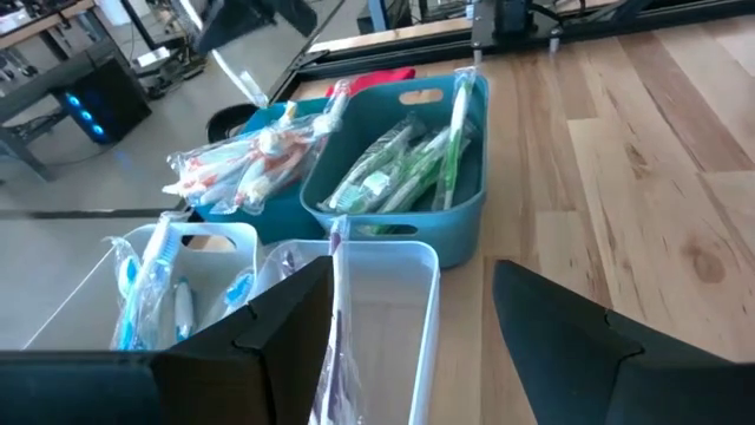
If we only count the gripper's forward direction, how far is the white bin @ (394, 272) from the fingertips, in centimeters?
Around 16cm.
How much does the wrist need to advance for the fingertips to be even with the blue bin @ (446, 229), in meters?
Around 0.16m.
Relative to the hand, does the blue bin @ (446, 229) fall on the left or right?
Right.
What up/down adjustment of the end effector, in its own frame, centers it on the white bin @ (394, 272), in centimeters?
Down: 8cm.
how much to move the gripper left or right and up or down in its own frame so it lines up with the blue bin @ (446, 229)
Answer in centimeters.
Right: 4cm and down: 5cm.
